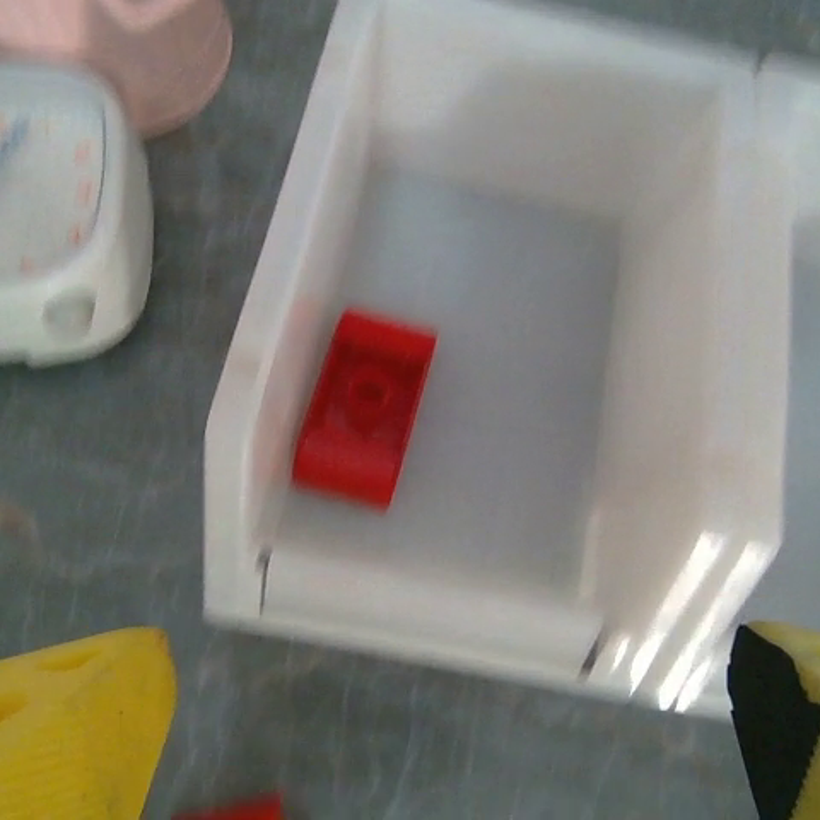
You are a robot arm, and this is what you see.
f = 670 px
How far is it from the fingertips to the containers @ 670,638 (inches)? No need to be exact. Answer in JSON.
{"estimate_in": 4}

